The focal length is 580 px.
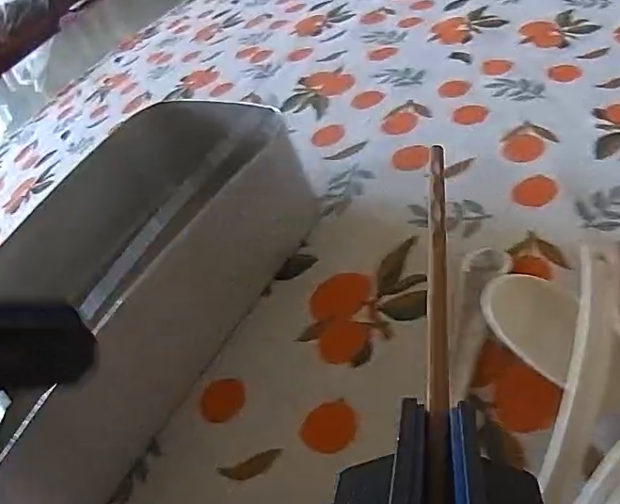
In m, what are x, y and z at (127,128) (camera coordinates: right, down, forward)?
(-0.105, -0.069, 0.313)

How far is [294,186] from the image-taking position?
0.257 metres

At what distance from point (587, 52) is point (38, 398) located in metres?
0.365

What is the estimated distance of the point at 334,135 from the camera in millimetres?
330

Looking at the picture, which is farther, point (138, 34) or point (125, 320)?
point (138, 34)

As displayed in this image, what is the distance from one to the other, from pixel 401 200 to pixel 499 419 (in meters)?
0.124

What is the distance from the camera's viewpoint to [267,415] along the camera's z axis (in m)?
0.210

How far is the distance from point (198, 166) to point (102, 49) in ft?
1.479

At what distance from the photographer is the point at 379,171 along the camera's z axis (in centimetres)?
29.1

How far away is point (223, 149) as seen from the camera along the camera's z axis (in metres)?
0.311

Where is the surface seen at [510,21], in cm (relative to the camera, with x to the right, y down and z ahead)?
(13.5, -16.6, 37.1)

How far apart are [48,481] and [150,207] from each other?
188 mm

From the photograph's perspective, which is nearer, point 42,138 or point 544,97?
point 544,97

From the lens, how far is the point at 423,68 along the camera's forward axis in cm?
35.6

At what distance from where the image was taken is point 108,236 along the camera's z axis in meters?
0.321

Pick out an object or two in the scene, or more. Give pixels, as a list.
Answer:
- thin brown chopstick [435, 244]

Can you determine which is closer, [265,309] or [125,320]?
[125,320]

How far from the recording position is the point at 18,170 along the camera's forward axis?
1.615 feet
